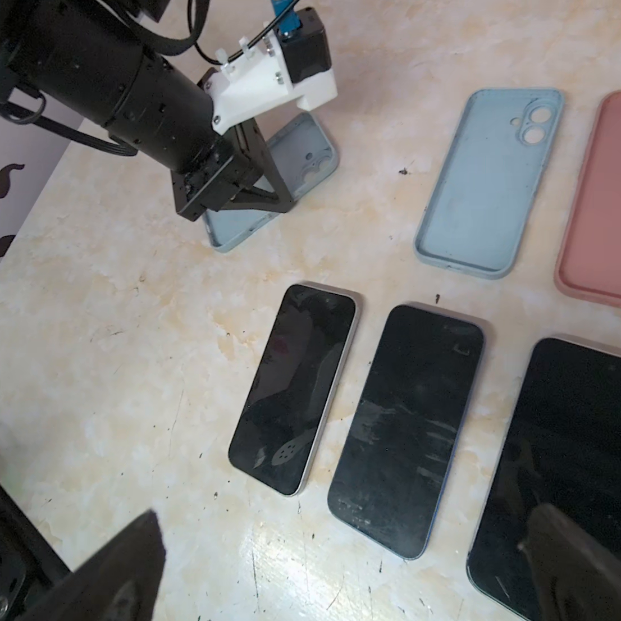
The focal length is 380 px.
- How far in the gripper's pointing direction does the light blue case near <470, 230> lie beyond the fingertips, in inches? Roughly is fine. Number only.
= 9
- Is the gripper more to the left than the light blue case near <470, 230> is? Yes or no?
= Yes.
